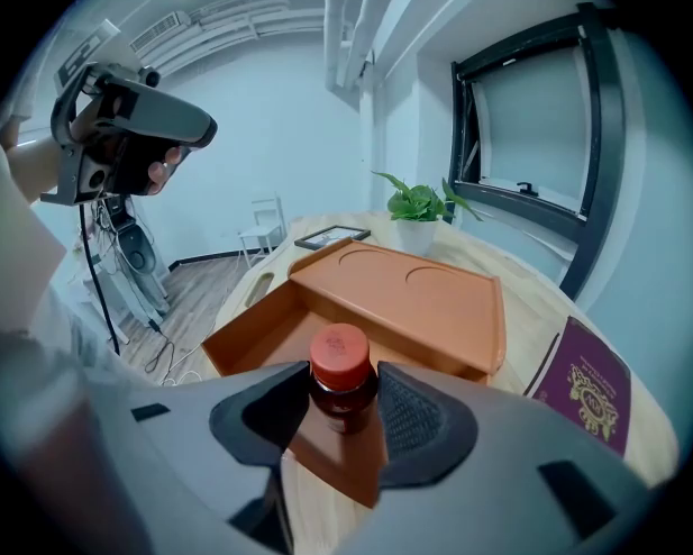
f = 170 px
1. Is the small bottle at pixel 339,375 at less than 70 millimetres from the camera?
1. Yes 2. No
2
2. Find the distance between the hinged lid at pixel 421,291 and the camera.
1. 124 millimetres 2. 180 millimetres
2
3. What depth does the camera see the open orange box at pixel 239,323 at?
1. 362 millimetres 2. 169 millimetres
2
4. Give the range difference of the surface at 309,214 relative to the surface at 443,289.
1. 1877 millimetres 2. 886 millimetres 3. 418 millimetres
1
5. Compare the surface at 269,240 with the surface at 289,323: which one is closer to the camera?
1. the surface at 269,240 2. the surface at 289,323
2
